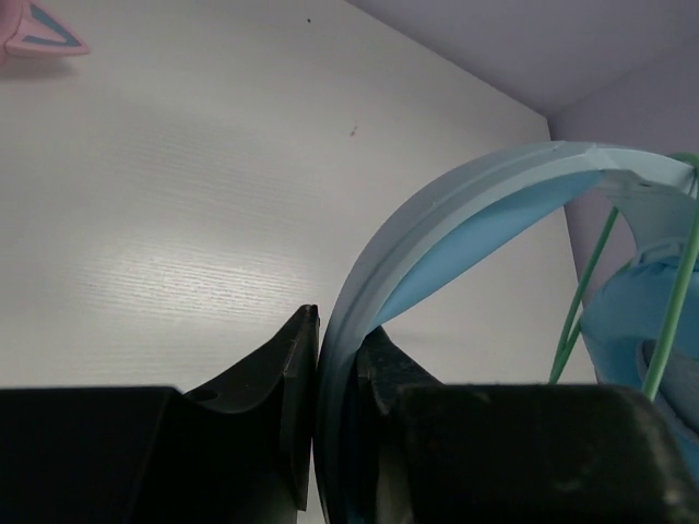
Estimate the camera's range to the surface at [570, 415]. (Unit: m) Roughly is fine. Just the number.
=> 0.03
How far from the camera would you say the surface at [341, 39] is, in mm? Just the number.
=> 505
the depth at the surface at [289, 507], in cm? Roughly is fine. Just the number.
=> 8
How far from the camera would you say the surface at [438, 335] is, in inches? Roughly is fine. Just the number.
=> 19
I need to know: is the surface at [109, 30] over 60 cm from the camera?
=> no
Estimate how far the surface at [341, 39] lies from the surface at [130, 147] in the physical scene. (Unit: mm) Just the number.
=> 296
